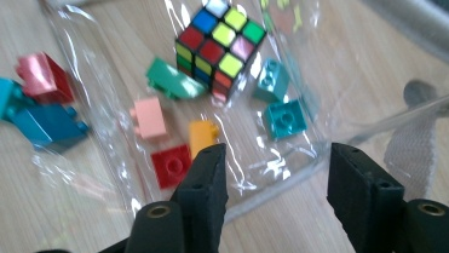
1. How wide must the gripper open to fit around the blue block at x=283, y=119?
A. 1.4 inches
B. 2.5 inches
A.
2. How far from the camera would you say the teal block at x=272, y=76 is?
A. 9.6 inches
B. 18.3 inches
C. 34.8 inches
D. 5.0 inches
A.
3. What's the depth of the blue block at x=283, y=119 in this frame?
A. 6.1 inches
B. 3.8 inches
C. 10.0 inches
C.
